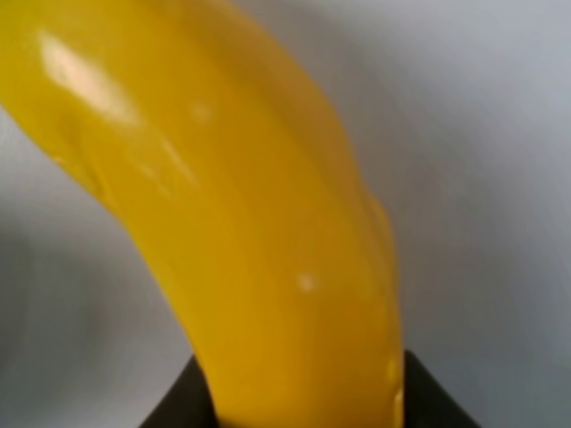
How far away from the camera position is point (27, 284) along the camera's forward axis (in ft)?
0.459

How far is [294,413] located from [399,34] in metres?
0.074

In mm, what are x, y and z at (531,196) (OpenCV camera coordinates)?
(51, -4, 134)

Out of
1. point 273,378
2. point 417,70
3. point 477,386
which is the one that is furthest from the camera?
point 477,386

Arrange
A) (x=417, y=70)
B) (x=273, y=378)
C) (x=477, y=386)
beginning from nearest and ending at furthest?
(x=273, y=378) → (x=417, y=70) → (x=477, y=386)

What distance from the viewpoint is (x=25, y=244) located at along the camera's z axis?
136 millimetres

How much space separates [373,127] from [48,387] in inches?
3.73

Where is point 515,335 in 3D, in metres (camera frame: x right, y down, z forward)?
(0.052, 0.027, 0.145)

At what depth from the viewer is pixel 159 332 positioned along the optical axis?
0.144m

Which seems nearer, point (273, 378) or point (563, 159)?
point (273, 378)

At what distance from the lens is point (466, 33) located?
0.122m

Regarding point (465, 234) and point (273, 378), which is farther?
point (465, 234)

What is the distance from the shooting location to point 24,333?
144mm

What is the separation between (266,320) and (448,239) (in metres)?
0.068

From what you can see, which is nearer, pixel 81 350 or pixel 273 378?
pixel 273 378

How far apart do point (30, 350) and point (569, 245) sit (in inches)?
4.75

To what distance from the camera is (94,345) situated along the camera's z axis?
0.145m

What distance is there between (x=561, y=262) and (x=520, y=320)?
0.016m

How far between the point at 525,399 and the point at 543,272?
0.033m

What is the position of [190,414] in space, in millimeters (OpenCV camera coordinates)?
(-12, 26, 83)

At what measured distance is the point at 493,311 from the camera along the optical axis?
143 mm

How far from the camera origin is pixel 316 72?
0.125m

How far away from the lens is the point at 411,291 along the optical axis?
0.143m
